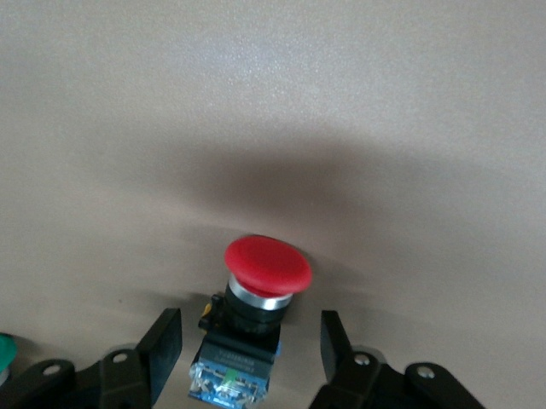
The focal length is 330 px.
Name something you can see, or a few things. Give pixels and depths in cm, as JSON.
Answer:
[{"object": "red button", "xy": [267, 264], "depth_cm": 14.3}]

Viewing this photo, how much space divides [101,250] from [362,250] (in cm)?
13.2

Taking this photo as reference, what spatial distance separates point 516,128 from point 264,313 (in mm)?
134

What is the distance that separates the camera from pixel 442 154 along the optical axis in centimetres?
14.5

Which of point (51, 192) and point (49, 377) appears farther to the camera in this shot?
point (51, 192)

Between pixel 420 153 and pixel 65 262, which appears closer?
pixel 420 153

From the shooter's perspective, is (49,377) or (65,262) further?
(65,262)

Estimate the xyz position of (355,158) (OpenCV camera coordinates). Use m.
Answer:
(0.036, -0.021, 0.148)

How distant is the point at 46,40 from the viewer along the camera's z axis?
0.478ft

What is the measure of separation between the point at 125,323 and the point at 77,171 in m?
0.09

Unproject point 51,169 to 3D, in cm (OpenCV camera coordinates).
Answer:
(-11.0, -1.8, 16.1)

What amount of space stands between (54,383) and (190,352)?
9.0 cm

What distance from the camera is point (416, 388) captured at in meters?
0.10

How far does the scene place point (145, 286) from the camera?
0.17m

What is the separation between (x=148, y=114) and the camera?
0.493 ft

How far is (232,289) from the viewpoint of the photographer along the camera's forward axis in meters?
0.14

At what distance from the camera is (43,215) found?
0.548 feet

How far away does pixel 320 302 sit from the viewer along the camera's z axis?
16.7 centimetres
